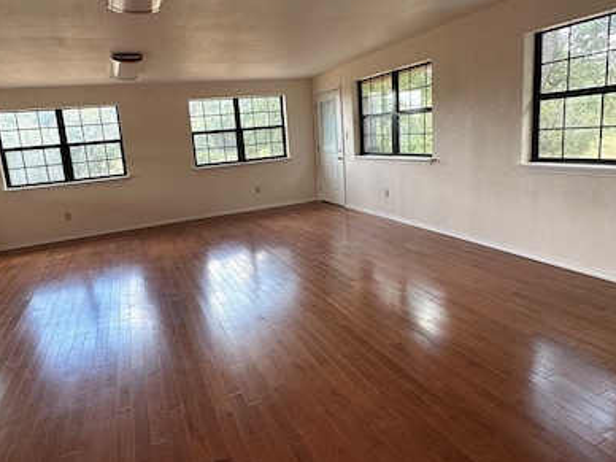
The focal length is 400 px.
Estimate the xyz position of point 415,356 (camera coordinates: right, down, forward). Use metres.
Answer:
(0.64, 0.76, 2.59)

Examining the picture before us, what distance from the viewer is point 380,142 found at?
619 cm

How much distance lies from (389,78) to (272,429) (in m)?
4.99

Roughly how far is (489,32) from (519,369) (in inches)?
127

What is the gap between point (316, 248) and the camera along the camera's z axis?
193 inches

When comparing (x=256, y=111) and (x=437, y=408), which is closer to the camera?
(x=437, y=408)

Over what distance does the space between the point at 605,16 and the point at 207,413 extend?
4.09m

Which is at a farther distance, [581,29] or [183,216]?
[183,216]

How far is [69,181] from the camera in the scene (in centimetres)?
605

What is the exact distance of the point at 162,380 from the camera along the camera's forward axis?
8.03 ft

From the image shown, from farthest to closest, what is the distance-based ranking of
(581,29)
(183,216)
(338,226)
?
(183,216), (338,226), (581,29)

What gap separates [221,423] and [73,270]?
3.55 meters

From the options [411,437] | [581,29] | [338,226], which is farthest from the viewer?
[338,226]

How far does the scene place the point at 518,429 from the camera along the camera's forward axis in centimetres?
200

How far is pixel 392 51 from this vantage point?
5.26 metres

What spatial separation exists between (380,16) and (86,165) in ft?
16.7

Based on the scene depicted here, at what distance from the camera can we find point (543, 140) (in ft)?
12.9

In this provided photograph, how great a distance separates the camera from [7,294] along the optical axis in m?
3.96

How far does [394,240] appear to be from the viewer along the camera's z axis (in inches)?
198

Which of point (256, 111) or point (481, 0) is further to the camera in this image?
point (256, 111)

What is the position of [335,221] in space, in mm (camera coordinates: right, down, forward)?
(393, -176, 6209)

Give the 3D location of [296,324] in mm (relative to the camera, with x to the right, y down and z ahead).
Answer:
(-110, 693, 3060)

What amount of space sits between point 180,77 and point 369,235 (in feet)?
12.3
